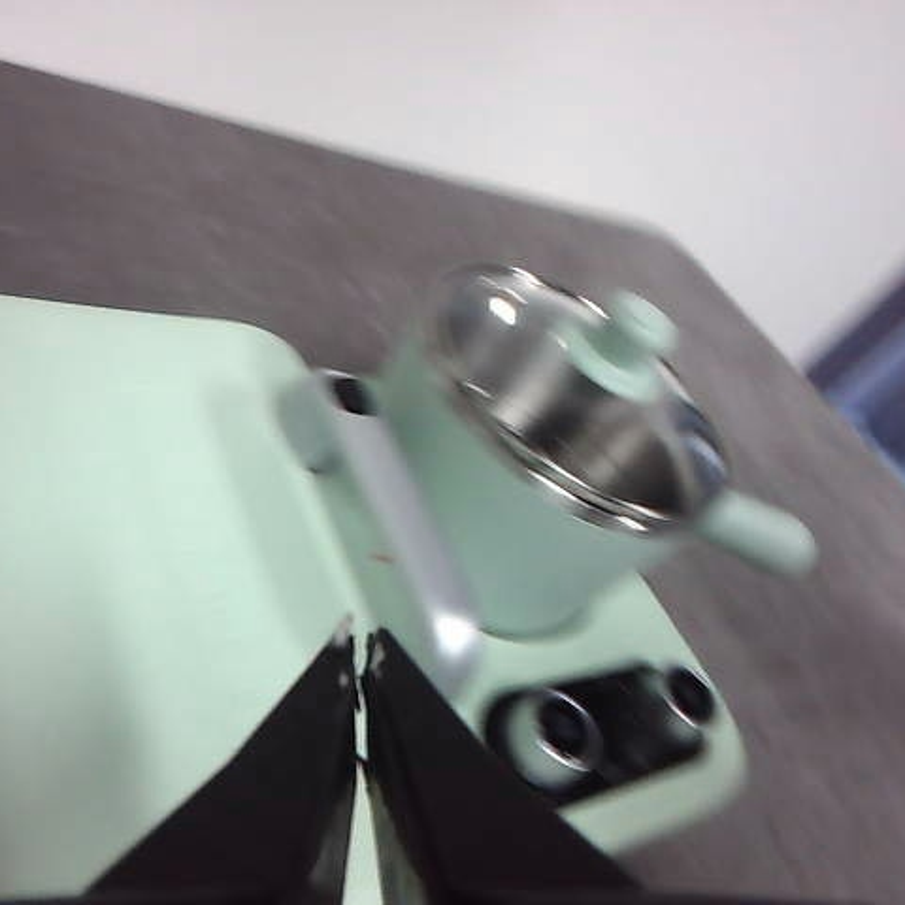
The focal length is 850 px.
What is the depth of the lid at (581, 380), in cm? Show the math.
Real size ~ 14.9 cm
Edge pixels: (463, 270), (710, 500)
Apparent size = sqrt((710 - 463)**2 + (500 - 270)**2) = 338 px
Depth = focal length * real size / apparent size = 850 * 14.9 / 338 = 37.5 cm
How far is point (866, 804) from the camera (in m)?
0.509
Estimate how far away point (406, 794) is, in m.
0.084
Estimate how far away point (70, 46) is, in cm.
63.1
